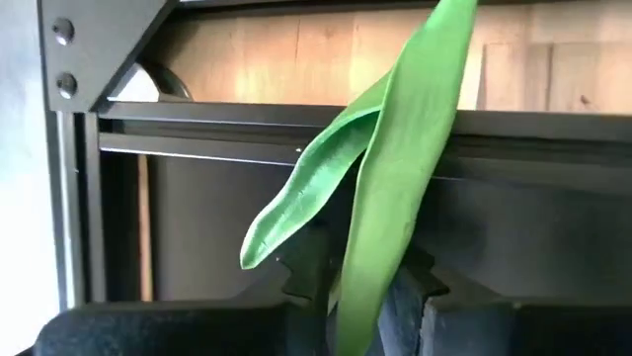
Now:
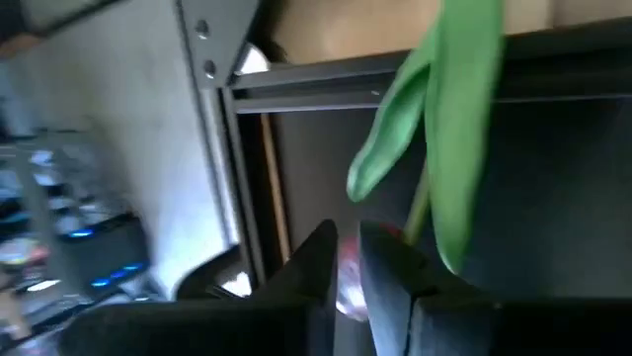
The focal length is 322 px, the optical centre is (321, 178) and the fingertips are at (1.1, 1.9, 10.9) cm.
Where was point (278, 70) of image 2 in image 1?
[171, 104]
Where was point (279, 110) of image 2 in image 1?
[164, 153]
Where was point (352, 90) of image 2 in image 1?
[266, 142]
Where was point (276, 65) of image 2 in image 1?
[168, 98]
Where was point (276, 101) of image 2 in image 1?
[162, 141]
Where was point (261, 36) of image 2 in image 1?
[152, 58]
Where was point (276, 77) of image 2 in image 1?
[166, 112]
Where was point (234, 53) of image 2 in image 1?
[112, 73]
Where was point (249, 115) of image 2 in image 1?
[119, 153]
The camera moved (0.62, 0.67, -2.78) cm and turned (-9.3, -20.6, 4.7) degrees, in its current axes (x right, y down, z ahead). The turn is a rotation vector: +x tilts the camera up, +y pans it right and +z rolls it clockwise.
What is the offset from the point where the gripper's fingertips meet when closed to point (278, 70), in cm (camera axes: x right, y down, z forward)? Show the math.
Match in image 1: (171, 104)
Lens distortion: small
With the camera's turn undone = (171, 104) rotated by (9.3, 20.6, -4.7) degrees = (286, 64)
Parallax in x = 286 - 278 = 8 px, too small to triangulate
Depth by eye ~ 15.4 cm
Right of the camera = (x - centre x) * depth / focal length = (278 - 321) * 15.4 / 322 = -2.1 cm
Down from the camera = (y - centre y) * depth / focal length = (70 - 178) * 15.4 / 322 = -5.2 cm
From the fingertips = (right, down, depth) - fingertips = (-2.1, -5.2, 15.4) - (1.1, 1.9, 10.9) = (-3.2, -7.1, 4.5) cm
If I closed now, would that point be between the fingertips? no
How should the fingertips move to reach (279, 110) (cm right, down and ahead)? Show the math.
Match in image 1: (164, 153)
Lens distortion: small
With the camera's turn undone = (164, 153) rotated by (9.3, 20.6, -4.7) degrees = (285, 112)
Parallax in x = 285 - 279 = 6 px, too small to triangulate
Depth by eye ~ 16.1 cm
Right of the camera = (x - centre x) * depth / focal length = (279 - 321) * 16.1 / 322 = -2.1 cm
Down from the camera = (y - centre y) * depth / focal length = (110 - 178) * 16.1 / 322 = -3.4 cm
From the fingertips = (right, down, depth) - fingertips = (-2.1, -3.4, 16.1) - (1.1, 1.9, 10.9) = (-3.2, -5.3, 5.2) cm
If I closed now, would that point be between the fingertips? no
